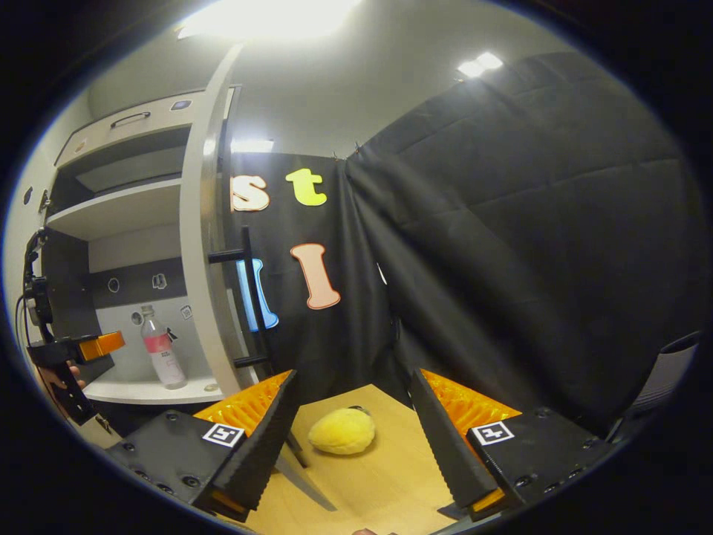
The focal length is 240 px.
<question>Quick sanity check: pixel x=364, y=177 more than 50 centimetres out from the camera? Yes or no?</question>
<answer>yes</answer>
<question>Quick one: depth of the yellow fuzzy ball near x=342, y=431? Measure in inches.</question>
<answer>around 17.9 inches</answer>
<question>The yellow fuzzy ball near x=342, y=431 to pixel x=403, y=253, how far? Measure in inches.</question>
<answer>around 30.0 inches</answer>
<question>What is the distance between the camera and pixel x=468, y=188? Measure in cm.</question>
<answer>around 67.4 centimetres</answer>
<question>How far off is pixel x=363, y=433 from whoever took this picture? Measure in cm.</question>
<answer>around 45.3 centimetres</answer>
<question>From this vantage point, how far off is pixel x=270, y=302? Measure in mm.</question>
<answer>around 820 millimetres</answer>
